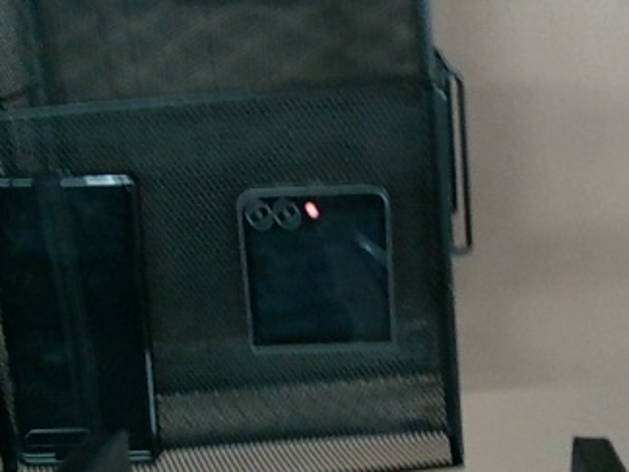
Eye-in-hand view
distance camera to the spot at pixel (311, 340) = 37.7 cm.
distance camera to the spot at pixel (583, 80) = 46.0 cm.
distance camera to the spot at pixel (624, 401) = 53.1 cm.
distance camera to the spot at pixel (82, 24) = 47.9 cm.
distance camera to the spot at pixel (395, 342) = 38.2 cm.
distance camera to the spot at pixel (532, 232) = 49.6 cm.
